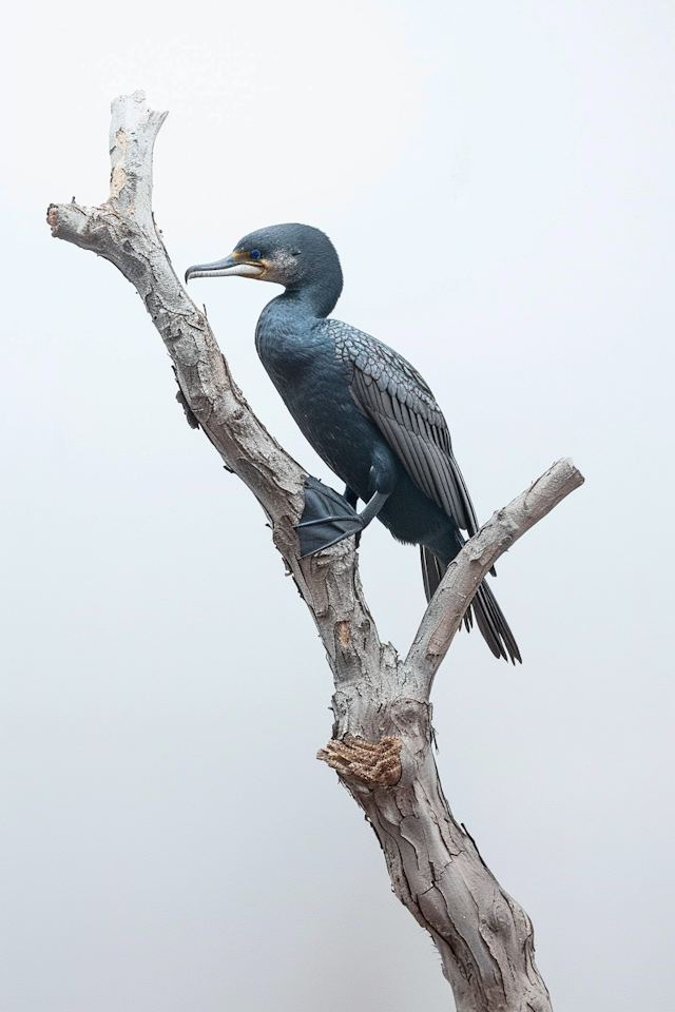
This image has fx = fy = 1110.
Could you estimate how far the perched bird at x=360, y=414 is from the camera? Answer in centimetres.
Approx. 115.8 centimeters
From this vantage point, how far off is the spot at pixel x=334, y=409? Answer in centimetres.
Approx. 115.2 centimeters
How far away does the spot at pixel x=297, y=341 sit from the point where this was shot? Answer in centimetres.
Approx. 114.6 centimeters
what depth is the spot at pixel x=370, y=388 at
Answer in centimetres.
Approx. 115.0 centimeters
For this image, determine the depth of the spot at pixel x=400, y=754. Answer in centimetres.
Approx. 108.8 centimeters
